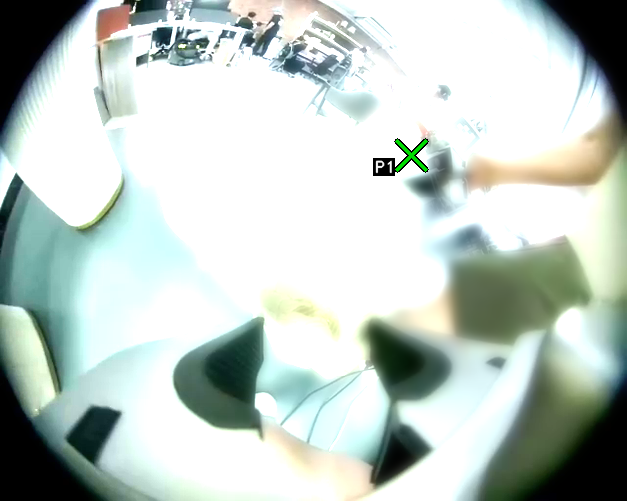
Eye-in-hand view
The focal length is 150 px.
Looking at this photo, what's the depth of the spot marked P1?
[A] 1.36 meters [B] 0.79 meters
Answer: A
